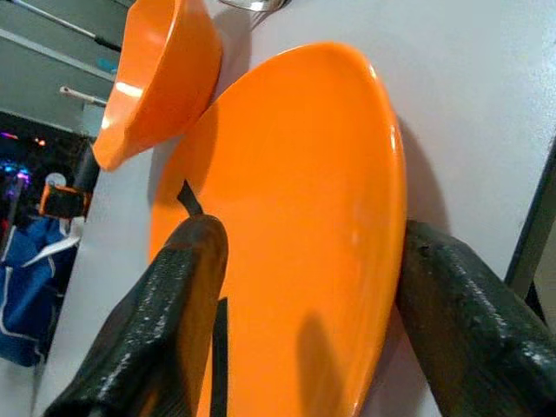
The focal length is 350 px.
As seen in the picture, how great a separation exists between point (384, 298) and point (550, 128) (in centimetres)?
6.2

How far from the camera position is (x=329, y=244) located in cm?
12.8

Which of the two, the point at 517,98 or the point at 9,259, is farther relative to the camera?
the point at 9,259

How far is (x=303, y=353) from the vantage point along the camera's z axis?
4.86 inches

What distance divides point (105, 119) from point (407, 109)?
31.6 centimetres

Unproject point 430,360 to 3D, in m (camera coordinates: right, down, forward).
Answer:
(0.033, 0.034, 0.074)

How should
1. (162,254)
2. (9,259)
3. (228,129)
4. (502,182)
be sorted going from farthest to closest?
(9,259) → (228,129) → (502,182) → (162,254)

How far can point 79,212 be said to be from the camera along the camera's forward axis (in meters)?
0.739

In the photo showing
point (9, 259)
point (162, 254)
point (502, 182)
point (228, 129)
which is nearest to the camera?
point (162, 254)

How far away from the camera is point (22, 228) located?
0.769 metres

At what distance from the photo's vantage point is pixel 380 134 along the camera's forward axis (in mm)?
102

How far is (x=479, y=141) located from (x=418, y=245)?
0.150ft

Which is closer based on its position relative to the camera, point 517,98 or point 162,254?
point 162,254

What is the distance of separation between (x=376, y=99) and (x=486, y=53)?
39mm

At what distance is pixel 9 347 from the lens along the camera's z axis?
2.389ft

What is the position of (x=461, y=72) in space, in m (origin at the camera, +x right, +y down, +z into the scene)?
(0.060, -0.042, 0.113)

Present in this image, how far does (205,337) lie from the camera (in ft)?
0.251

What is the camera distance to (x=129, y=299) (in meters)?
0.065

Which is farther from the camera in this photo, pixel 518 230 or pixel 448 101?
pixel 448 101

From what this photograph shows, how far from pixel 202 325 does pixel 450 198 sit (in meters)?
0.080

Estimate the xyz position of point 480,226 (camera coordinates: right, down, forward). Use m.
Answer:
(0.057, 0.007, 0.096)

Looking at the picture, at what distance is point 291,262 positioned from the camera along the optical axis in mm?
145

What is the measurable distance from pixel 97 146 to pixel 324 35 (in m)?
0.250
